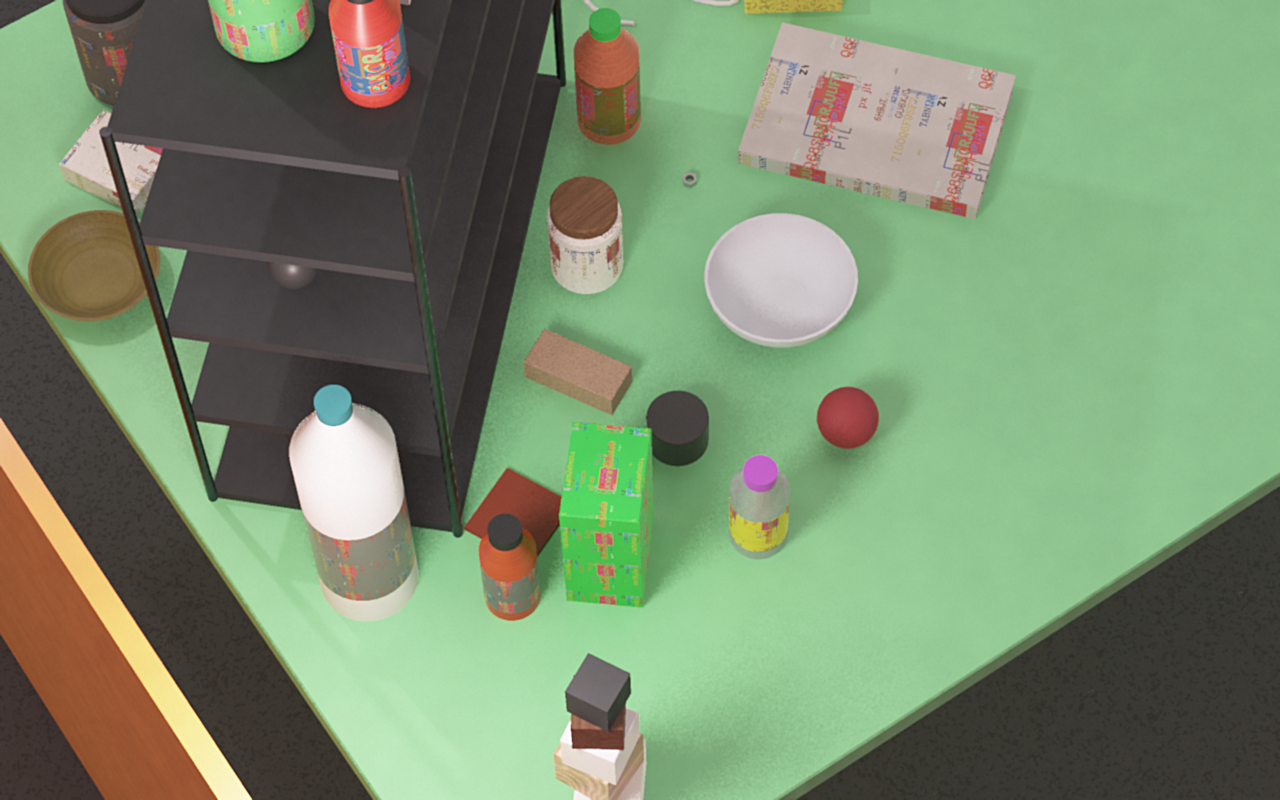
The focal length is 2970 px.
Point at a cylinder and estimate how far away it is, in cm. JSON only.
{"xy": [678, 427], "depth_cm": 268.0}
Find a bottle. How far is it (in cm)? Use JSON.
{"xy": [607, 80], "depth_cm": 280.0}
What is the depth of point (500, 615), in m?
2.626
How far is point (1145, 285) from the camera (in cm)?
279.8
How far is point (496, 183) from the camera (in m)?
2.686
